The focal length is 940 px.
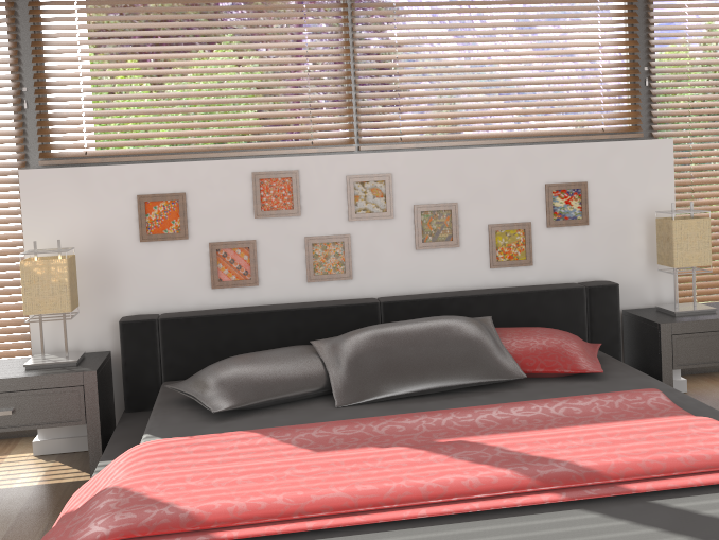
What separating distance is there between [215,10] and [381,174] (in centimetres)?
107

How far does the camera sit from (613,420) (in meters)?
2.85

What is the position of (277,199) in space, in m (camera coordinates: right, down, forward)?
(-0.36, -0.31, 4.10)

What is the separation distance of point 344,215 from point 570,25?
1511mm

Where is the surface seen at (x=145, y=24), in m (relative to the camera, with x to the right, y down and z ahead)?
(-0.96, -1.10, 4.22)

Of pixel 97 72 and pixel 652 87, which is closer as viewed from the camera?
pixel 97 72

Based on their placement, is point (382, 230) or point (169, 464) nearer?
point (169, 464)

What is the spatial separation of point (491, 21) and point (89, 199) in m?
2.04

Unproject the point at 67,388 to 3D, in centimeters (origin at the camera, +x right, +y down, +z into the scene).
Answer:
(-110, 44, 363)

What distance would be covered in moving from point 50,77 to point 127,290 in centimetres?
101

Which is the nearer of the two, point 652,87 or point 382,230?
point 382,230

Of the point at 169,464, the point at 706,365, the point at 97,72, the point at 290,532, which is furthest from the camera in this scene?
the point at 97,72

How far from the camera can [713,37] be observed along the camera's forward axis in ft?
15.2

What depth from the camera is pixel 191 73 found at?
426 cm

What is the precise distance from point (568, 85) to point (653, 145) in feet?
1.79

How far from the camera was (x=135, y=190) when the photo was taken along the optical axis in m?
4.02

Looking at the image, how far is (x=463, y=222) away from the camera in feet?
13.8

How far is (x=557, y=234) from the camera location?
14.0ft

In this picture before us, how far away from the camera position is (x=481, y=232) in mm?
4227

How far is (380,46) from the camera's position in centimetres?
442

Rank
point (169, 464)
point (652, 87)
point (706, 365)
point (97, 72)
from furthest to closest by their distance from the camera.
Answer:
point (652, 87) > point (97, 72) > point (706, 365) > point (169, 464)

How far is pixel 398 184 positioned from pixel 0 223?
1761 millimetres

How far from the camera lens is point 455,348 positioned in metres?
3.47
